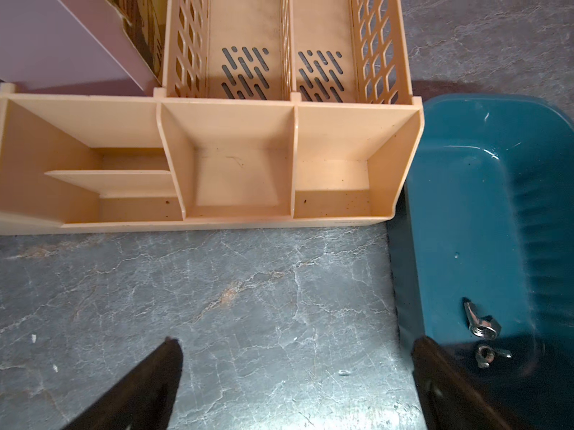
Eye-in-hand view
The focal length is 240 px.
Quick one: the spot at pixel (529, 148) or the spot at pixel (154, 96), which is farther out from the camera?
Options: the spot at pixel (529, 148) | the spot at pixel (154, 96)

the spot at pixel (529, 148)

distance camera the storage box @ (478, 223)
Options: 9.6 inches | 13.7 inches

9.6 inches

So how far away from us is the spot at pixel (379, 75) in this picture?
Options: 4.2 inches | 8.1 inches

8.1 inches

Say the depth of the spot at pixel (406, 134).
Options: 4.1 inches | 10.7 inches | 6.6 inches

6.6 inches

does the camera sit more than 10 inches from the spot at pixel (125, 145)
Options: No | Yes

No

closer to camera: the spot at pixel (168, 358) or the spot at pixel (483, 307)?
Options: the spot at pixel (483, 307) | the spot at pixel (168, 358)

the spot at pixel (168, 358)

